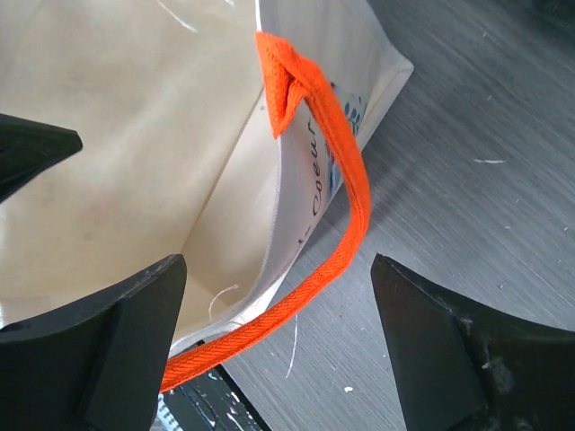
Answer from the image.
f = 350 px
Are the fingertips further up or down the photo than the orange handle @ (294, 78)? In the photo, the fingertips appear further down.
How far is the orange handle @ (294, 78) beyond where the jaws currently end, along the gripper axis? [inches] The orange handle @ (294, 78): 1.2 inches.
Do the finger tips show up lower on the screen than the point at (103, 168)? Yes.
